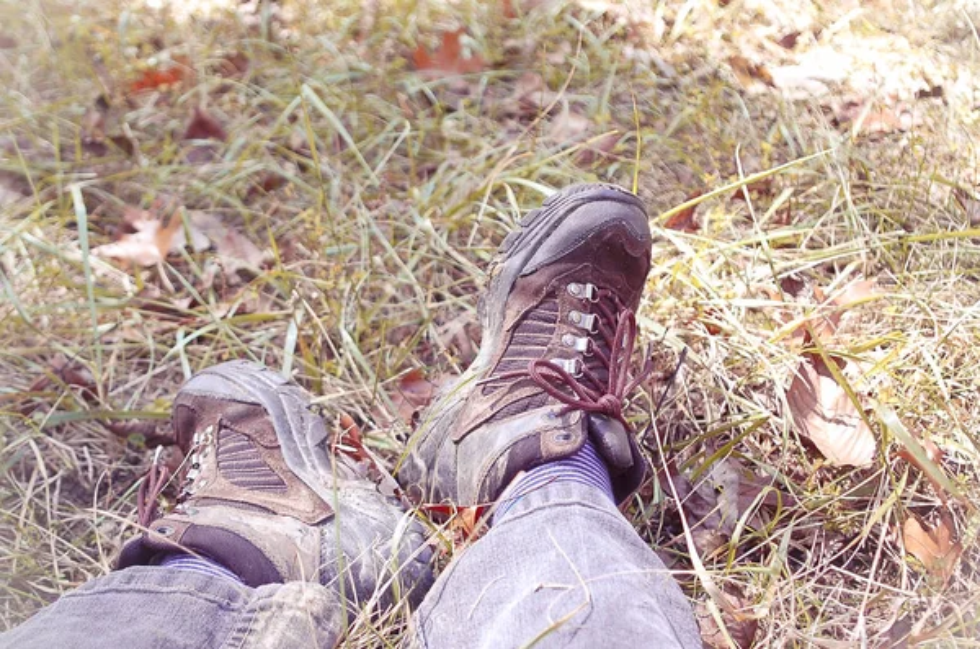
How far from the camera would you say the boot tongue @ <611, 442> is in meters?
0.826 m

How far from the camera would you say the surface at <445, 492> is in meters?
0.886 m

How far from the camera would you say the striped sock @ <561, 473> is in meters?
0.812 m

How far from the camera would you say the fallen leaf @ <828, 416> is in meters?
0.881 m

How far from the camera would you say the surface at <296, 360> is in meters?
0.998 m

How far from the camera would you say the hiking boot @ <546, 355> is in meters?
0.908 m

